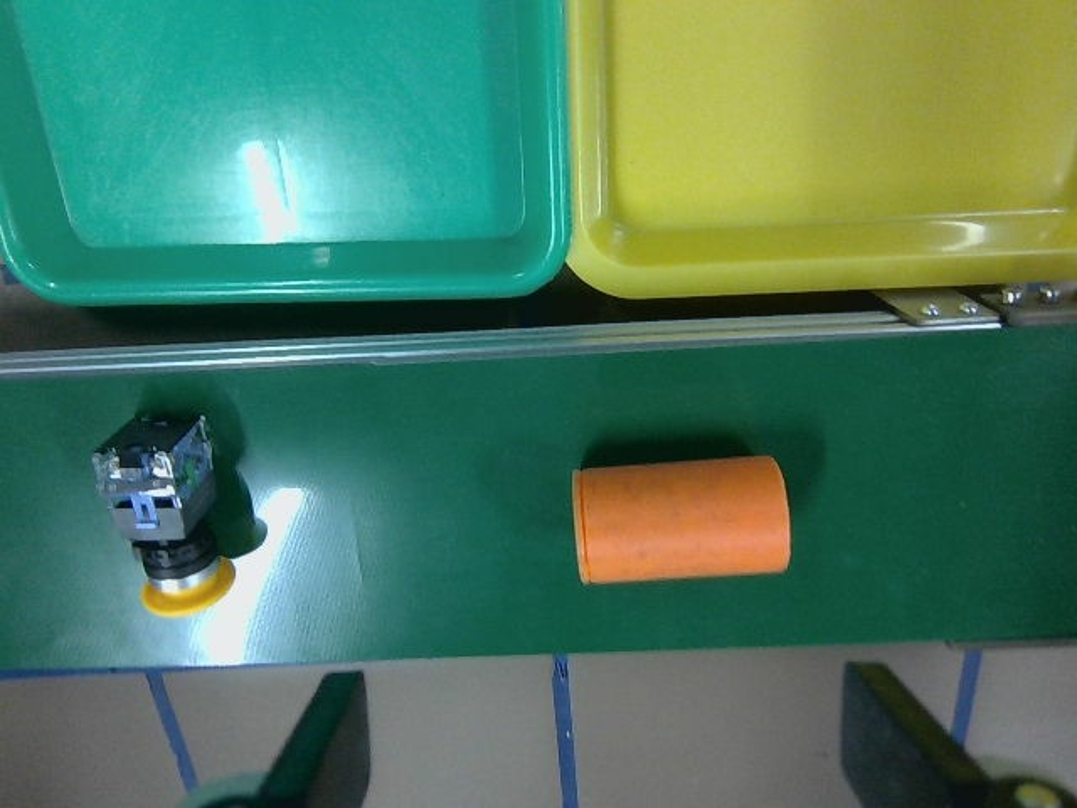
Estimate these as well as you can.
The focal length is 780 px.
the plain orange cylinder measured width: 45mm
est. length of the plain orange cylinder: 81mm
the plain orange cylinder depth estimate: 303mm
